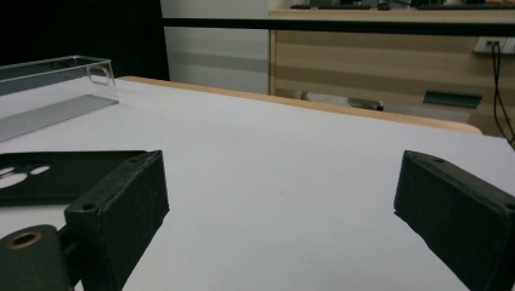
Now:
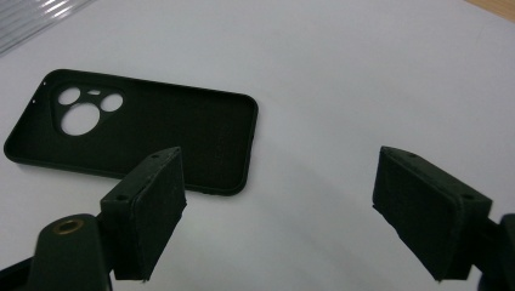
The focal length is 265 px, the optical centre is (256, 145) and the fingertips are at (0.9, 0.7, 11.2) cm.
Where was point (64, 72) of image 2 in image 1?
[5, 156]
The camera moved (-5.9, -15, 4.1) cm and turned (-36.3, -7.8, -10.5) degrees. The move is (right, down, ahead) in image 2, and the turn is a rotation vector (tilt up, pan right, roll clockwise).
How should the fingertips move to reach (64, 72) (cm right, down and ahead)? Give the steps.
Same point in image 1: (5, 156)
Lens distortion: small
Without the rotation = (5, 156) rotated by (36.3, 7.8, 10.5) degrees = (33, -76)
Disparity in y = -76 - 72 = -148 px
Pixels from centre = -76 - 145 = -221 px
Depth = (focal length · move down - pixels from centre · move ahead) / disparity = (265 · (-15) - (-221) · 4.1) / (-148) = (-3975 - (-906.1)) / (-148) = -3068.9 / (-148) = 20.7 cm
Right of the camera ≈ -15.2 cm
Down from the camera ≈ -5.8 cm
From the fingertips = (right, down, depth) - fingertips = (-15.2, -5.8, 20.7) - (0.9, 0.7, 11.2) = (-16.1, -6.5, 9.5) cm
Between the fingers? no
